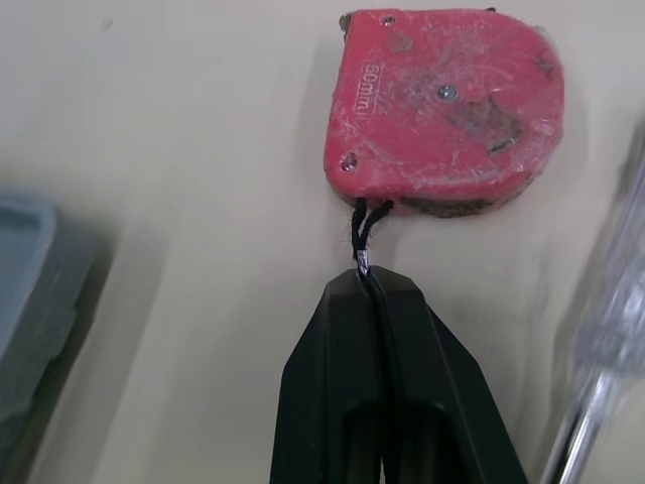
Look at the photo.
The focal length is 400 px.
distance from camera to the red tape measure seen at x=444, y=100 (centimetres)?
Approx. 9.6 cm.
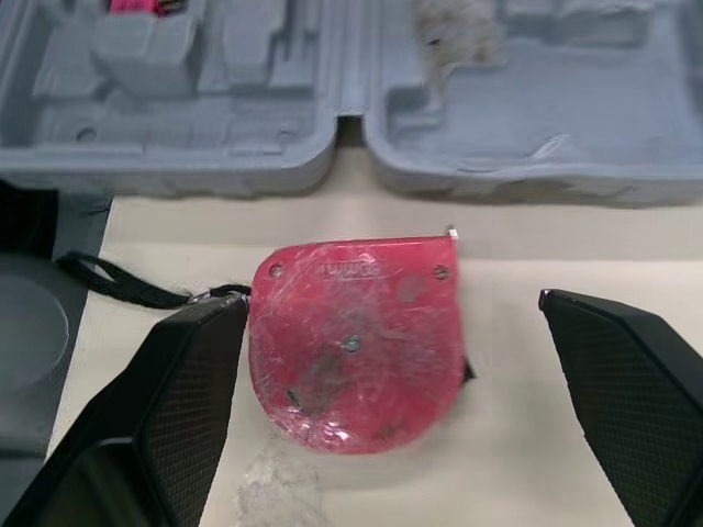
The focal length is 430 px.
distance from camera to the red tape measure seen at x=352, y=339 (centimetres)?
Approx. 10.1 cm.
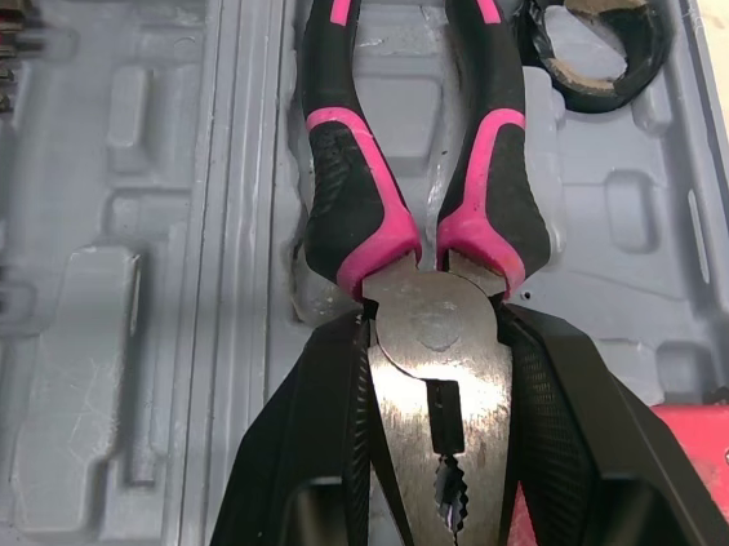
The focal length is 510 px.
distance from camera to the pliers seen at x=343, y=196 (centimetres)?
Approx. 9.9 cm.
